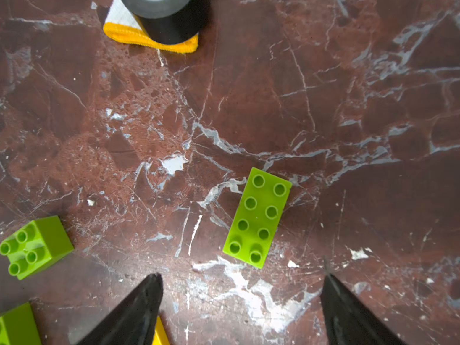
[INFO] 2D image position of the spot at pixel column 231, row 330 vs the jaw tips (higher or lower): Lower.
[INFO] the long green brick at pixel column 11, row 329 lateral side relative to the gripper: Left.
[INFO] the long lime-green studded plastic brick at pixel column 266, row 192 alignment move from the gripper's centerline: Right by 0.02 m; up by 0.01 m.
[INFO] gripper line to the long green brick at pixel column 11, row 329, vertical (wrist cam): Down by 0.09 m.
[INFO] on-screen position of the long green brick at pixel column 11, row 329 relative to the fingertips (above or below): Below.
